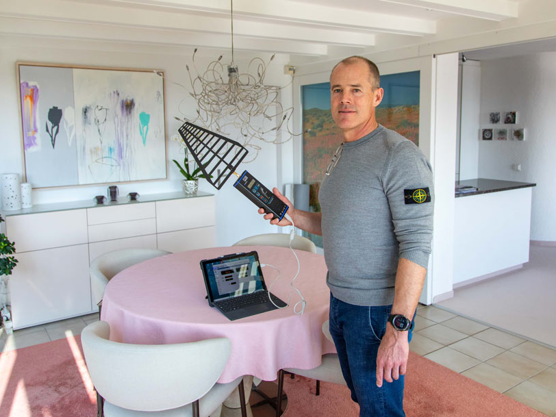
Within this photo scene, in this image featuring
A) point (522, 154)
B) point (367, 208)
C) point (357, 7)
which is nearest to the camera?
point (367, 208)

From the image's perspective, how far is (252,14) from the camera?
10.7ft

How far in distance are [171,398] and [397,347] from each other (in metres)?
0.94

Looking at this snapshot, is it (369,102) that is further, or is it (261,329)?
(261,329)

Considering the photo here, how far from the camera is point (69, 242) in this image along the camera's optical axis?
423 centimetres

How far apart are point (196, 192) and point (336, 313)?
3.46 m

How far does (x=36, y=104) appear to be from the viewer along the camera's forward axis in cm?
437

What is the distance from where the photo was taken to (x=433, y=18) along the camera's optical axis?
3990 millimetres

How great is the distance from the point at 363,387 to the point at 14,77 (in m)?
4.07

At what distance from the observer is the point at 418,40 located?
422 cm

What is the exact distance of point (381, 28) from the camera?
384 cm

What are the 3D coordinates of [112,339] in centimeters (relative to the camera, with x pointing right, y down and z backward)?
(-80, 64, -237)

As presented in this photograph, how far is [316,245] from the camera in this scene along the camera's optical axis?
237 inches

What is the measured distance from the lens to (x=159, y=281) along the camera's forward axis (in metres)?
2.77

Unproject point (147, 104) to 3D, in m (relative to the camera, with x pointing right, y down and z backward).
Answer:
(-1.32, -1.06, -4.94)

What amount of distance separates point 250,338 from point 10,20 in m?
3.18

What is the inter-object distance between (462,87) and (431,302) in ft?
11.8

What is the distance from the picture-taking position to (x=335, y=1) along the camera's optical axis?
3.44m

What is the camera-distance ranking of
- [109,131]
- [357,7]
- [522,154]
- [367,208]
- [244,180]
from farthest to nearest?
[522,154] → [109,131] → [357,7] → [244,180] → [367,208]

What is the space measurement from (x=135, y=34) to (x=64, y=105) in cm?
98

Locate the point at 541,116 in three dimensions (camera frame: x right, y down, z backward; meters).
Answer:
(3.53, -1.23, -6.52)

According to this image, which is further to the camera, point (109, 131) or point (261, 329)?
point (109, 131)
